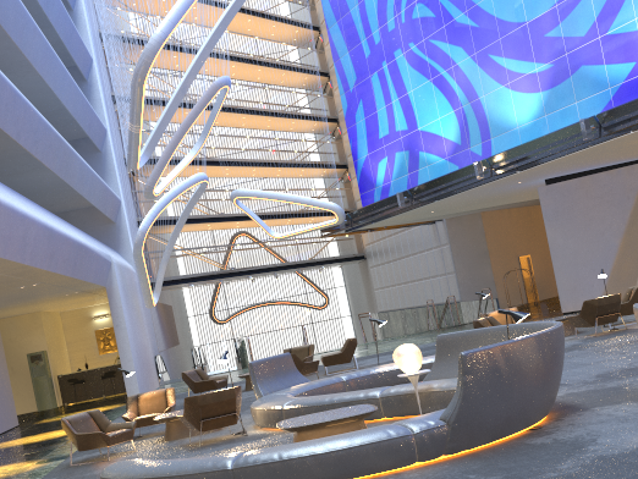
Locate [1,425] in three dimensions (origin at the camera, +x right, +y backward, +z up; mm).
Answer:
(-8528, -28424, -5003)

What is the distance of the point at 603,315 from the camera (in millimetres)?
22073

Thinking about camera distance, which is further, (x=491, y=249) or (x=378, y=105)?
(x=491, y=249)

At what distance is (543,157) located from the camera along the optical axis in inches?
1084

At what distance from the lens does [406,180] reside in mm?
37859

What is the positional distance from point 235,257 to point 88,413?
32.1m

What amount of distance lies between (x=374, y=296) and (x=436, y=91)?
26237 millimetres

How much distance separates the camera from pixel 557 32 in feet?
94.8

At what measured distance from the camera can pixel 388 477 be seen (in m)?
10.0

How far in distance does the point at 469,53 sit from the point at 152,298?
12.7 meters

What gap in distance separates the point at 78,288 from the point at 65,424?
13438 millimetres

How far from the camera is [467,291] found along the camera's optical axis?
46.1 m

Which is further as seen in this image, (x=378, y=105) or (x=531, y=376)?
(x=378, y=105)

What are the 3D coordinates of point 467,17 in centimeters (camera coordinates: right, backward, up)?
(434, -3274, 649)

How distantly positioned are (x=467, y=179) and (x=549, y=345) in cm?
2169

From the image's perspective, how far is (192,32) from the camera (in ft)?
164

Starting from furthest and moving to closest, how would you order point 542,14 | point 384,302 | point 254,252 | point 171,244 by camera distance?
point 384,302 → point 254,252 → point 171,244 → point 542,14

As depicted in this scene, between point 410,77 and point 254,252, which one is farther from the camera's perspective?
point 254,252

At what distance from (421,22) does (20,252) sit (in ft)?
65.8

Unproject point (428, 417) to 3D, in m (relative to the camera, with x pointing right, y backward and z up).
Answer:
(1.06, -10.53, -1.73)

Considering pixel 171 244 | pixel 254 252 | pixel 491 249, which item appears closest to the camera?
pixel 171 244

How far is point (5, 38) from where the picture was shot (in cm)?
2504

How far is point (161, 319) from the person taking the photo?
46102 millimetres
